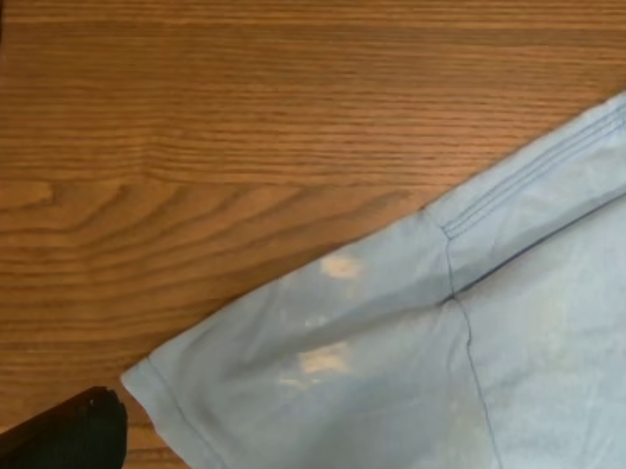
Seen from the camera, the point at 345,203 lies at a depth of 288 millimeters.
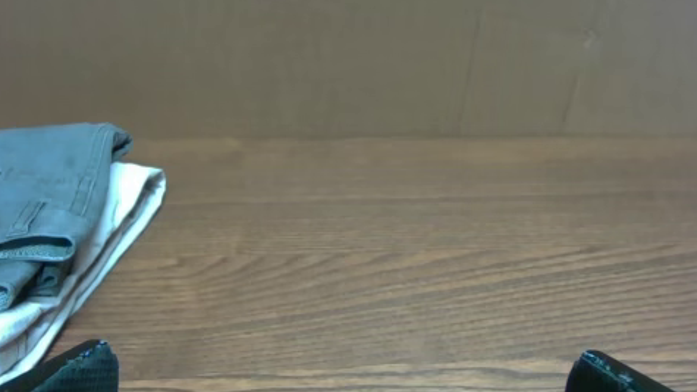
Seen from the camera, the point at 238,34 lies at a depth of 534 millimeters.
